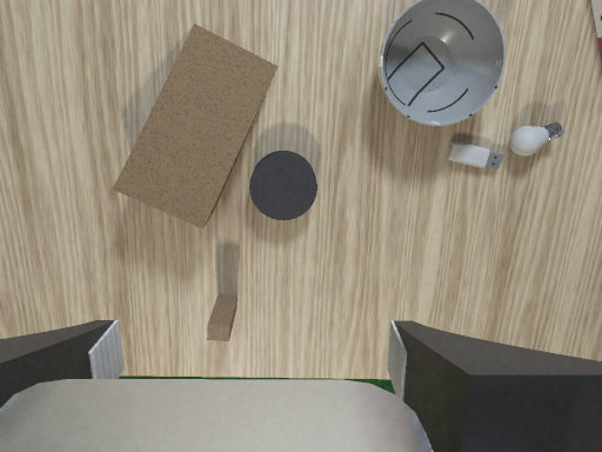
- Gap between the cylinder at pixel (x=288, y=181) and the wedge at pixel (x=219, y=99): 15 mm
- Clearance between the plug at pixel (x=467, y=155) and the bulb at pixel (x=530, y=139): 7 mm
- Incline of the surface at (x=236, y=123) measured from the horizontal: 21°
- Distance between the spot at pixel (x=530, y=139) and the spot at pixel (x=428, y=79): 87 mm
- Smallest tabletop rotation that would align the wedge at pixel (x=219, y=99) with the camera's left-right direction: 64°
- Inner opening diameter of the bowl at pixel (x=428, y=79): 80 mm
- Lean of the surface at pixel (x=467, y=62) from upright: 50°
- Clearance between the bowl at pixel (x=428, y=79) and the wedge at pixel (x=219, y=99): 73 mm
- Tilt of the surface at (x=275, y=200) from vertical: 90°
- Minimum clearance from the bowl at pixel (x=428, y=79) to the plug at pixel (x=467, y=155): 27 mm
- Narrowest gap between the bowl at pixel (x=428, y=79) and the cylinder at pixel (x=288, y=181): 72 mm
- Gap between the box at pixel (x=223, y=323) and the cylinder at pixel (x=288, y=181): 78 mm
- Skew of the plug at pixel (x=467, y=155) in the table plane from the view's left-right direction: 13°
